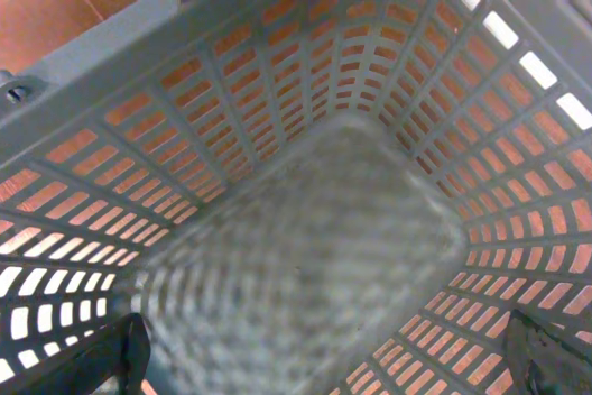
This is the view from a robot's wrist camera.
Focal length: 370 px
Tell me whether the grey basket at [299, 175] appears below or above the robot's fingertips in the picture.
above
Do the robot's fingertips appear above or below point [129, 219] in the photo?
below
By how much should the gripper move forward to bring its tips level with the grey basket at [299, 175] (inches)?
12.6 in
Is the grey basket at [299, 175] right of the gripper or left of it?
left
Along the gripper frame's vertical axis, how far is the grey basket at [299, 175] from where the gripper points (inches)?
3.3 in down
